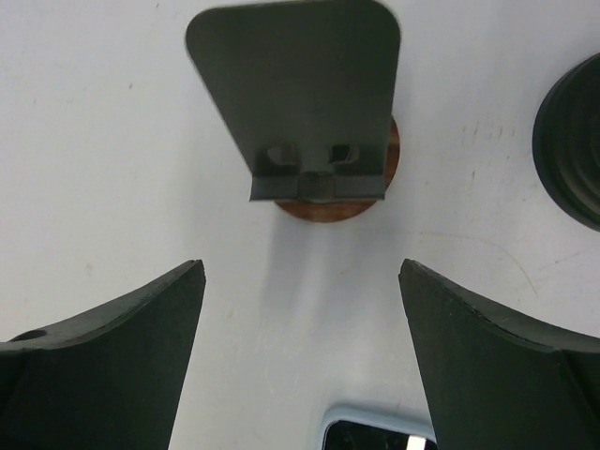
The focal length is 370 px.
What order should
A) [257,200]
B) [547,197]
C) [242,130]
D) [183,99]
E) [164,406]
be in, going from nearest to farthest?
[164,406], [242,130], [257,200], [547,197], [183,99]

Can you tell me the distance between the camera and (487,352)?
0.080 m

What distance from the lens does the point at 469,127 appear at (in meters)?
0.225

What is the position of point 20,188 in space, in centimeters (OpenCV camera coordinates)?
(-20.5, -2.8, 26.1)

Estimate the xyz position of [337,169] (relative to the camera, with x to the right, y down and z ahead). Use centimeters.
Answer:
(1.5, -2.7, 16.7)

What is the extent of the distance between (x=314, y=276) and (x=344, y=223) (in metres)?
0.038

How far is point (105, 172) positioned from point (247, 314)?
14.0 centimetres

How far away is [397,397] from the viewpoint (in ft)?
0.732

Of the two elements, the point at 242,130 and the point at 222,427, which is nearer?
the point at 242,130

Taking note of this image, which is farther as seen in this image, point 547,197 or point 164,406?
point 547,197

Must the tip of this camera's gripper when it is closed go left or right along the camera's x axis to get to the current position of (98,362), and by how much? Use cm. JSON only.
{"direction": "left", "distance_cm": 4.1}

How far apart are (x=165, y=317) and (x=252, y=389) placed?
0.482 feet

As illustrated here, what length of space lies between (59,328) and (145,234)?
17.5 centimetres

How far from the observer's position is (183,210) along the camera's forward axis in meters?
0.246

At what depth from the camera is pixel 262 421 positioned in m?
0.233

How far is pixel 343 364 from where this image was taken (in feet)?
0.748

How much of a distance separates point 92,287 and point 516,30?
323 mm

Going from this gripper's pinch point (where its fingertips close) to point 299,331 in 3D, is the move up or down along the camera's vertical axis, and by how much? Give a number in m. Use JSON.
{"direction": "down", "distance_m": 0.049}

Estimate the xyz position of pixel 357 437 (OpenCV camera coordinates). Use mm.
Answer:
(32, 124, 215)

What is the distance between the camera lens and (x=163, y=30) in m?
0.254

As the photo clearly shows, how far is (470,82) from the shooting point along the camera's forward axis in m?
0.226

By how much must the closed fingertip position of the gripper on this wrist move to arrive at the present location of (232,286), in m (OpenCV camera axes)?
(-0.045, 0.021, 0.090)

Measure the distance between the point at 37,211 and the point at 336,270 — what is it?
216 mm

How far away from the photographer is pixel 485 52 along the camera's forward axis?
22.6 cm

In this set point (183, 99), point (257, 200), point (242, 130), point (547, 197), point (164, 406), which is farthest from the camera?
point (183, 99)

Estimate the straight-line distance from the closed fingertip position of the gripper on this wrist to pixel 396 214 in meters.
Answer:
0.101

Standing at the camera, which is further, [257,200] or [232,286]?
[232,286]
